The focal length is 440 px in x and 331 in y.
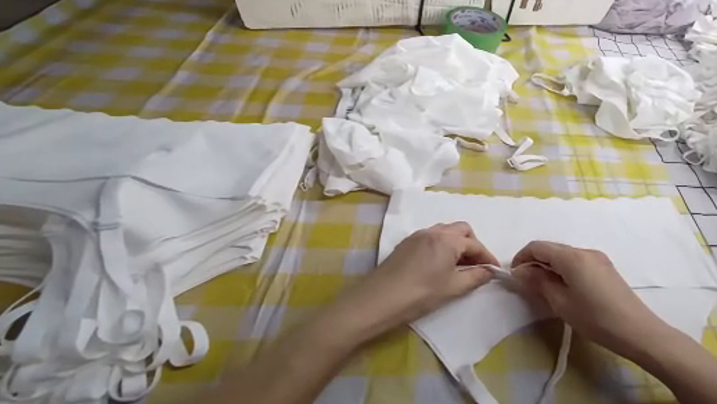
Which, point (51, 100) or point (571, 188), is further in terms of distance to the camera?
point (51, 100)

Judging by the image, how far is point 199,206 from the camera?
0.389 metres

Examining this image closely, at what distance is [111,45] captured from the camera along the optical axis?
62.6 centimetres

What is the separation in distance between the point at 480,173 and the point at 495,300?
17.1cm

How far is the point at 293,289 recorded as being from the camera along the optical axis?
40.4cm

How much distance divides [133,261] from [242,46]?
1.346 ft

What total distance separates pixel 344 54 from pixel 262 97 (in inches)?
5.89

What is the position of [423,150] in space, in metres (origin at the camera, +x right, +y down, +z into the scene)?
(0.065, -0.068, 0.455)

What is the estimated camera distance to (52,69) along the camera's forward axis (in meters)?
0.590

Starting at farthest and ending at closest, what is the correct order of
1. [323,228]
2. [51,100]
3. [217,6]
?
[217,6] > [51,100] > [323,228]

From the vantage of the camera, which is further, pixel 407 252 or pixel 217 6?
pixel 217 6

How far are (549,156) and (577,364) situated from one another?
26.9 centimetres

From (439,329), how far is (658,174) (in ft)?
1.097

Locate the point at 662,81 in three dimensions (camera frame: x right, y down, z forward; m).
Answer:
(0.366, -0.187, 0.439)

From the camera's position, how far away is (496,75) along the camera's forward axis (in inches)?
20.13

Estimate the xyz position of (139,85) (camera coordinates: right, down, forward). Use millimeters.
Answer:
(-242, -184, 572)

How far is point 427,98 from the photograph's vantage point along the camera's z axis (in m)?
0.481

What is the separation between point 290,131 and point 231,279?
17.3 cm

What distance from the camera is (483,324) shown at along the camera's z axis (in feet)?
1.214

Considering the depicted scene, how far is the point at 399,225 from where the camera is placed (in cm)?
42.6

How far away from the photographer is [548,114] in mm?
521

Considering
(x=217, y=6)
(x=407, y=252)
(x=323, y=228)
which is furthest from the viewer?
(x=217, y=6)
